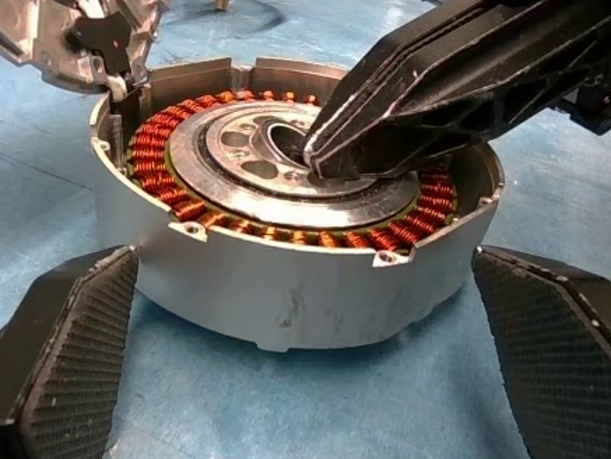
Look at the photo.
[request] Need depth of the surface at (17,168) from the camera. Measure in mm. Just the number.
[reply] 151
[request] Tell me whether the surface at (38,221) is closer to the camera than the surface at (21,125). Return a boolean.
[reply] true
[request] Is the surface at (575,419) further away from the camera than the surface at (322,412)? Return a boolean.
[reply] false
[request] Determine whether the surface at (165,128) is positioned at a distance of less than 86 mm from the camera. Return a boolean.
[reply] false
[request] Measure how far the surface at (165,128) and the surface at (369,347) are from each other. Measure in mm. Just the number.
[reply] 73
